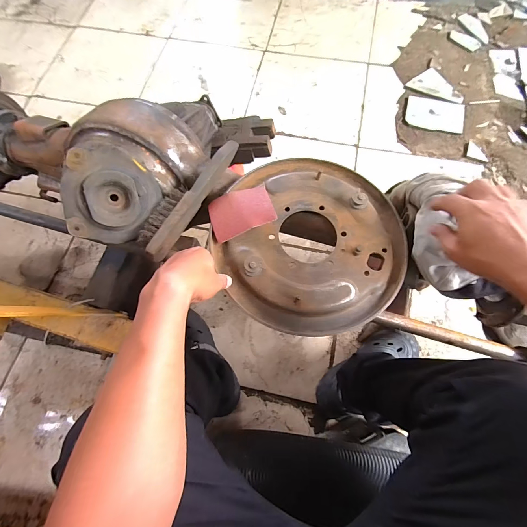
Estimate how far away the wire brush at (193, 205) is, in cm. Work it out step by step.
Edge pixels: (234, 141), (152, 257)
Actual size across the line of sight ≈ 23.3 cm
Size in the image = √((234 - 152)² + (257 - 141)²) = 142 px
Focal length ≈ 280 px
Distance from the camera = focal length × actual size / size in the image = 280 × 23.3 / 142 = 45.9 cm
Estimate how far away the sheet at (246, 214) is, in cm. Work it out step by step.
Edge pixels: (211, 224), (270, 198)
Actual size across the line of sight ≈ 10.4 cm
Size in the image = √((270 - 211)² + (224 - 198)²) = 64 px
Distance from the camera = focal length × actual size / size in the image = 280 × 10.4 / 64 = 45.5 cm
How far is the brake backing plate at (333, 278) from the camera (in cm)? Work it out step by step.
Edge pixels: (208, 246), (407, 246)
Actual size across the line of sight ≈ 31.5 cm
Size in the image = 407 - 208 = 199 px
Distance from the camera = focal length × actual size / size in the image = 280 × 31.5 / 199 = 44.3 cm
